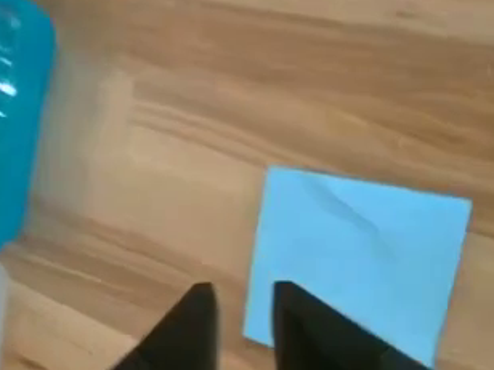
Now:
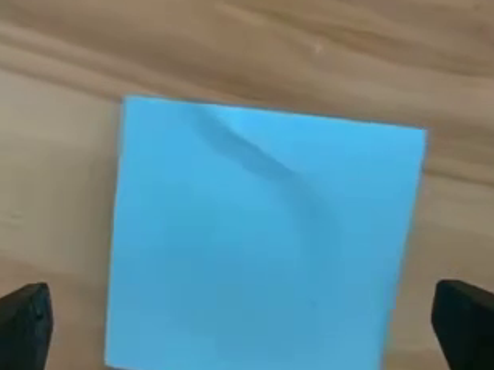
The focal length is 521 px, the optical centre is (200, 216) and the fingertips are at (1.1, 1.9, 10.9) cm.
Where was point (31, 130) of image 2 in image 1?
[214, 183]
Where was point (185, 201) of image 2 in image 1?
[301, 237]
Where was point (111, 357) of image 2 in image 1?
[247, 332]
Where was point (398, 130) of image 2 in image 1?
[451, 200]
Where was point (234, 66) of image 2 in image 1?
[341, 151]
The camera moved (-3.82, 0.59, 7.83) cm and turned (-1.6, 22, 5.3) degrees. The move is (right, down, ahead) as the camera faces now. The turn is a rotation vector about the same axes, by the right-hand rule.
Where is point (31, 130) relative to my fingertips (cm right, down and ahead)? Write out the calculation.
In image 1: (214, 183)
Lens distortion: small
With the camera's turn undone = (214, 183) rotated by (1.6, -22, -5.3) degrees = (2, 174)
Disparity in y = 174 − 130 = 44 px
Pixels from centre = 174 − 216 = -42 px
Depth = (focal length × move down − pixels from centre × move ahead) / disparity = (521 × 0.59 − (-42) × 7.83) / 44 = (307.39 − (-328.86)) / 44 = 636.25 / 44 = 14.5 cm
Right of the camera = (x − centre x) × depth / focal length = (31 − 200) × 14.5 / 521 = -4.7 cm
Down from the camera = (y − centre y) × depth / focal length = (130 − 216) × 14.5 / 521 = -2.4 cm
Offset = (right, down, depth) − fingertips = (-4.7, -2.4, 14.5) − (1.1, 1.9, 10.9) = (-5.8, -4.3, 3.6) cm
Between the fingers? no
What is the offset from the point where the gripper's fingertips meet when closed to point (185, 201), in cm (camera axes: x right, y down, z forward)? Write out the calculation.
In image 1: (301, 237)
Lens distortion: small
With the camera's turn undone = (301, 237) rotated by (1.6, -22, -5.3) degrees = (100, 222)
Disparity in x = 100 − 185 = -85 px
Pixels from centre = 100 − 200 = -100 px
Depth = (focal length × move right − pixels from centre × move ahead) / disparity = (521 × (-3.82) − (-100) × 7.83) / (-85) = (-1990.22 − (-783)) / (-85) = -1207.22 / (-85) = 14.2 cm
Right of the camera = (x − centre x) × depth / focal length = (185 − 200) × 14.2 / 521 = -0.4 cm
Down from the camera = (y − centre y) × depth / focal length = (201 − 216) × 14.2 / 521 = -0.4 cm
Offset = (right, down, depth) − fingertips = (-0.4, -0.4, 14.2) − (1.1, 1.9, 10.9) = (-1.5, -2.3, 3.3) cm
Between the fingers? no
